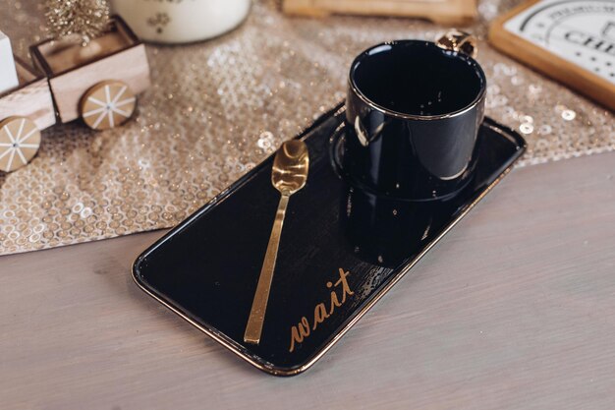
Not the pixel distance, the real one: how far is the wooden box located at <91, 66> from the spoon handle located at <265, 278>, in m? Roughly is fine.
about 0.18 metres
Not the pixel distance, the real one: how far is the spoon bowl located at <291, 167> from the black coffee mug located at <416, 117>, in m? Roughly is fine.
about 0.10 metres
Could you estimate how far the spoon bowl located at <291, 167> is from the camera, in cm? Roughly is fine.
about 63 centimetres
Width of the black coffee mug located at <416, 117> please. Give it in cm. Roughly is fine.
about 7 centimetres
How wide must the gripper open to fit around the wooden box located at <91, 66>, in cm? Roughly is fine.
about 6 centimetres
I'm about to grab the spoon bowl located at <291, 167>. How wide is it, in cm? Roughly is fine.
about 2 centimetres
